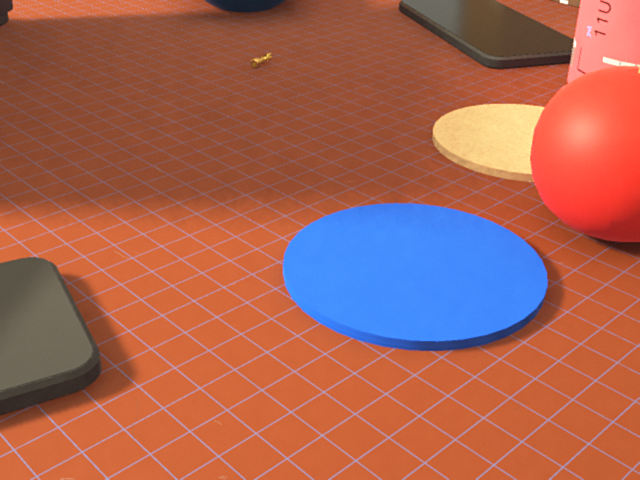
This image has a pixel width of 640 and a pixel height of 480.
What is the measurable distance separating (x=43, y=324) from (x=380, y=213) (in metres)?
0.14

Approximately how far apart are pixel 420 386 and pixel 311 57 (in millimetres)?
333

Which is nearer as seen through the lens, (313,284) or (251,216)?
(313,284)

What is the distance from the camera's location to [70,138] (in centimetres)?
41.3

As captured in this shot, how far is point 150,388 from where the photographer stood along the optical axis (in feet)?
0.81

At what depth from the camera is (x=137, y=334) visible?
271 mm

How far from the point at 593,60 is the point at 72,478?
1.175 ft

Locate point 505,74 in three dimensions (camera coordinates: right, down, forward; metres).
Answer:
(0.116, -0.104, 0.514)

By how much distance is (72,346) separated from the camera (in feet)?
0.82

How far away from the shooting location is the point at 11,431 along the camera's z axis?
231mm

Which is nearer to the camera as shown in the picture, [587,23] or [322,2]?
[587,23]

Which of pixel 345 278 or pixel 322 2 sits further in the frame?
pixel 322 2

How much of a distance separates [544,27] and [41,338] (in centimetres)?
44.6

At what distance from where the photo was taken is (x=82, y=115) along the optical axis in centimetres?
44.1

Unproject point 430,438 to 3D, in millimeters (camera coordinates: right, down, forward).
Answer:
(31, 56, 231)

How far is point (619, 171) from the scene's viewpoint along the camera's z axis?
293 millimetres

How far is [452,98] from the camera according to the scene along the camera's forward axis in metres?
0.47
